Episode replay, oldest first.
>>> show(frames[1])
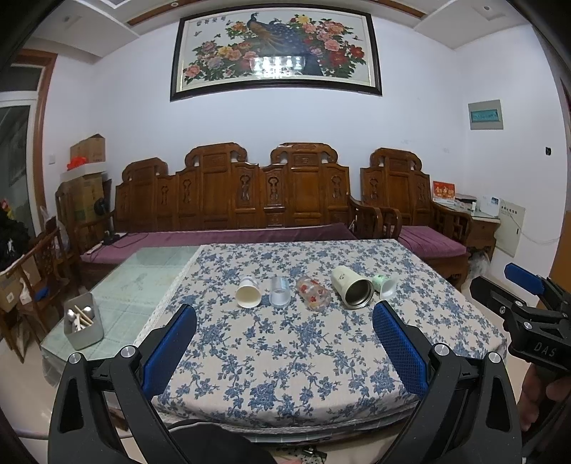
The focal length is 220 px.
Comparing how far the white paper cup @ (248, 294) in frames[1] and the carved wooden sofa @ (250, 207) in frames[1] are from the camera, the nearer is the white paper cup.
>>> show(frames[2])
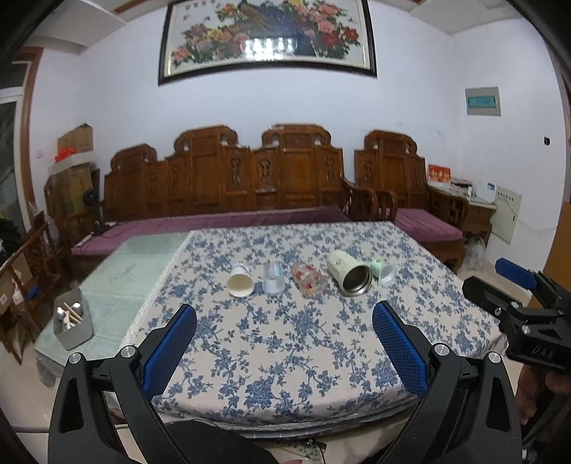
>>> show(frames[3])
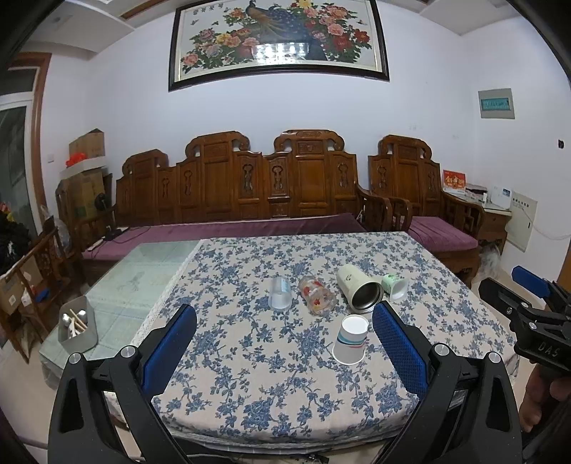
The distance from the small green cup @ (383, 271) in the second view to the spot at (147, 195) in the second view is 70 inches.
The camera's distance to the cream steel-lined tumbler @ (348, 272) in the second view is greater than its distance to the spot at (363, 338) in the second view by 4 inches.
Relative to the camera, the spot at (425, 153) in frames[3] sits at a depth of 58 inches.
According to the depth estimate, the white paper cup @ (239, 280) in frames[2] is 21 inches from the camera.
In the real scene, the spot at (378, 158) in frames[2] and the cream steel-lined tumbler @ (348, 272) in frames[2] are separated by 56 inches, point to point.
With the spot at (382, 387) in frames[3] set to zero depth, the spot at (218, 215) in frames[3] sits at 51 inches.
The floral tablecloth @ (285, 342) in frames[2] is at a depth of 16 inches.
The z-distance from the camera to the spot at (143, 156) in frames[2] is 58 inches.
